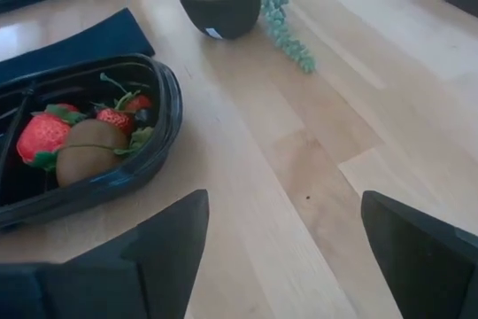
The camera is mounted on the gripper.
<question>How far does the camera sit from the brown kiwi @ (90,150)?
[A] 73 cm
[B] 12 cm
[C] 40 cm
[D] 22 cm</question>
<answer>D</answer>
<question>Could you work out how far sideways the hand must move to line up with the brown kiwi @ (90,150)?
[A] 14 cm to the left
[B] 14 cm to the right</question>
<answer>A</answer>
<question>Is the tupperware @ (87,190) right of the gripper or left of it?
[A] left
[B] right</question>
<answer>A</answer>
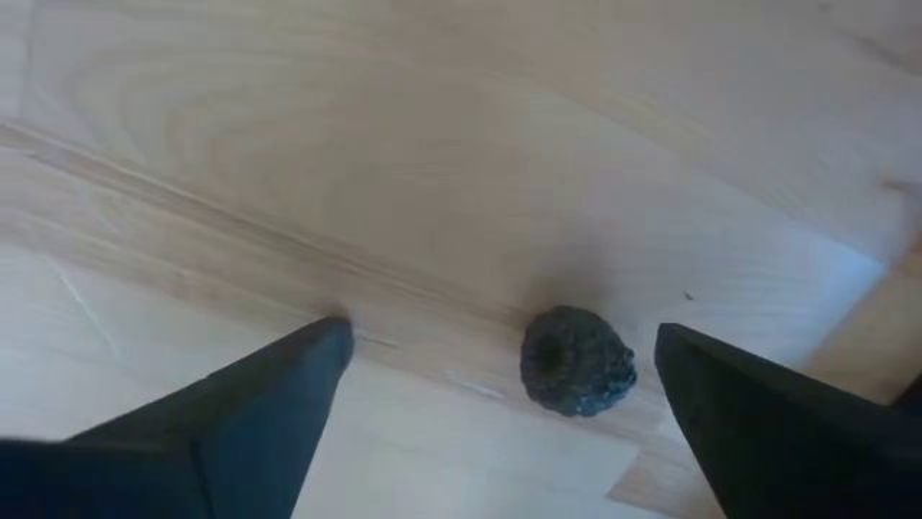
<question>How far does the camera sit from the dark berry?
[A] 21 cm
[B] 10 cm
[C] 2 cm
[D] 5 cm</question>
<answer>B</answer>
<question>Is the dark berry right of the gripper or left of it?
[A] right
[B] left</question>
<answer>A</answer>
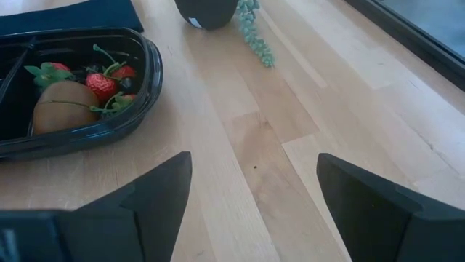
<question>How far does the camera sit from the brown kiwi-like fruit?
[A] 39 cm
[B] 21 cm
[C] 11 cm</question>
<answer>B</answer>
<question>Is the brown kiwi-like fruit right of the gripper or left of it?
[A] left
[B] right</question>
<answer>A</answer>
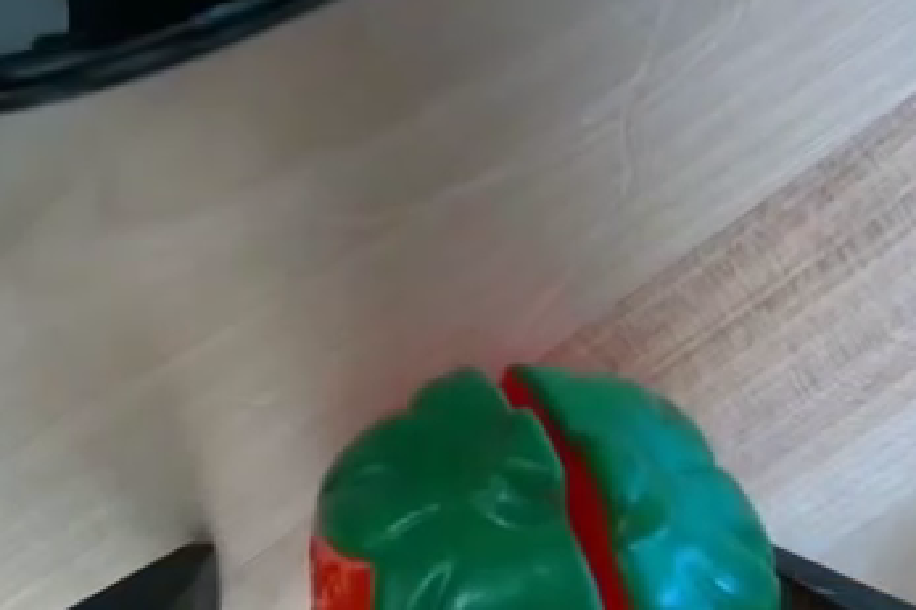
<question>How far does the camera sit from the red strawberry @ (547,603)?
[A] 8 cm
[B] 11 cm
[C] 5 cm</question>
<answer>A</answer>
